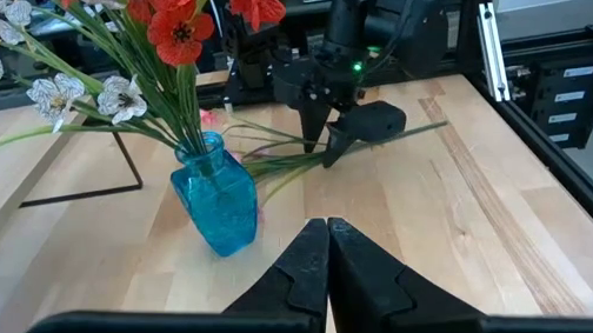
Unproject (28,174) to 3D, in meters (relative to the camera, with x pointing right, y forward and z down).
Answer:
(-0.234, 0.319, 0.007)

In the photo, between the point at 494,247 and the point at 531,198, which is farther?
the point at 531,198

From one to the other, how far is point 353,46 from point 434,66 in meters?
0.087

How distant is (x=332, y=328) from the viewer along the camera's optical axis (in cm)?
32.5

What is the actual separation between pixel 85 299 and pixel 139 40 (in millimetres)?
285

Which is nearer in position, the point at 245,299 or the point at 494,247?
the point at 245,299

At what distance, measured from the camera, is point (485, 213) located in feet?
1.344

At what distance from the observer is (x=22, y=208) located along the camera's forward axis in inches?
20.88

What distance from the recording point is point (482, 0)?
1.964 feet

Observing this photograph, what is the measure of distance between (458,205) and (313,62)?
0.227 m

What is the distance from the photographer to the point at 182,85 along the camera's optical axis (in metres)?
0.286

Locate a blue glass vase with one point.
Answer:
(218,200)

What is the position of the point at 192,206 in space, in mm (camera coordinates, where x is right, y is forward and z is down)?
(-98, 354, 38)

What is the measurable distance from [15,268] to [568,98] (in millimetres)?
884

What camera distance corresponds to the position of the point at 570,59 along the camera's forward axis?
0.651 metres

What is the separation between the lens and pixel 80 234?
0.469 metres

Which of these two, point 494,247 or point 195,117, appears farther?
point 494,247

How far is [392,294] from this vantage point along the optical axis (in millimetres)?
64
